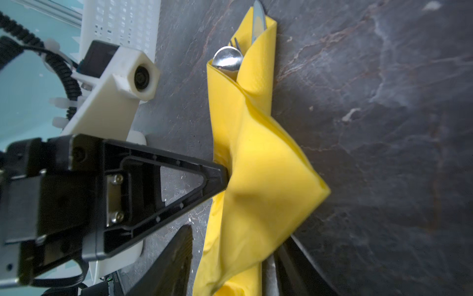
**If the camera pans steadily, which direction, left or right, makes the white perforated basket near (117, 22) drop out of view soonest?**
Right.

**Reading the photo right to left like a line of Arabic text, do you come to the white perforated basket near (117, 22) before or after the photo's centre?**
After.

